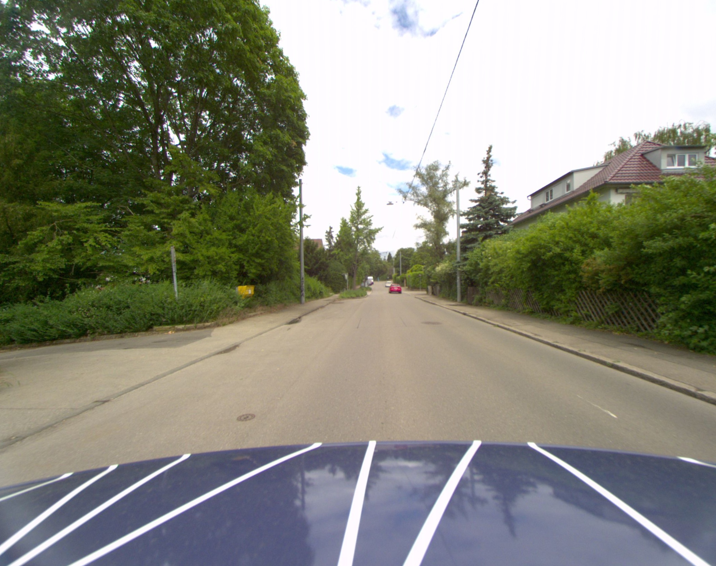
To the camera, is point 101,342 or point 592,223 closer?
point 592,223

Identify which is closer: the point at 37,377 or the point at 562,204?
the point at 37,377

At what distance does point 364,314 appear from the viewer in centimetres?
1655

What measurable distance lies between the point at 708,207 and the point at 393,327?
8.46 m

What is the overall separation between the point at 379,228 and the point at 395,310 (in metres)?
19.4

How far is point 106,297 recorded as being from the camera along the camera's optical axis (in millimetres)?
10862

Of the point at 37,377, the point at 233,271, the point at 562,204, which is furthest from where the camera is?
the point at 562,204

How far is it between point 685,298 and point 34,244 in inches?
726

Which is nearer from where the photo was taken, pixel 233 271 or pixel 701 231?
pixel 701 231

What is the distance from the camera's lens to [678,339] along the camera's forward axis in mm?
5820

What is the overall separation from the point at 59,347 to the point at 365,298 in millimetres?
23400

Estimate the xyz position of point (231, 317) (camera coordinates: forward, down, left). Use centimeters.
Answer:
(1268, 138, 500)

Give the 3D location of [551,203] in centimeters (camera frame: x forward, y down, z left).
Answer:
(2452, -644, -1586)

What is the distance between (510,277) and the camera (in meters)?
14.8

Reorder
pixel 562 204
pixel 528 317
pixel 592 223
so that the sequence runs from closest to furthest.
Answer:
pixel 592 223, pixel 528 317, pixel 562 204

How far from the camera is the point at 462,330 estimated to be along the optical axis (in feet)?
34.5

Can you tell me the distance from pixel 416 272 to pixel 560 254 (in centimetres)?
4410

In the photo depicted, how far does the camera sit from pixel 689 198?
558cm

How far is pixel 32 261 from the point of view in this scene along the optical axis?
38.1 ft

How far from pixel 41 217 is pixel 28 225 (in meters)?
0.53

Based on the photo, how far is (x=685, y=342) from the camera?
5.67m

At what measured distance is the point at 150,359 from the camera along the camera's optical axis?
761 cm

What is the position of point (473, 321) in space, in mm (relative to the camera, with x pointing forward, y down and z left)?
(13172, 1685, -5051)
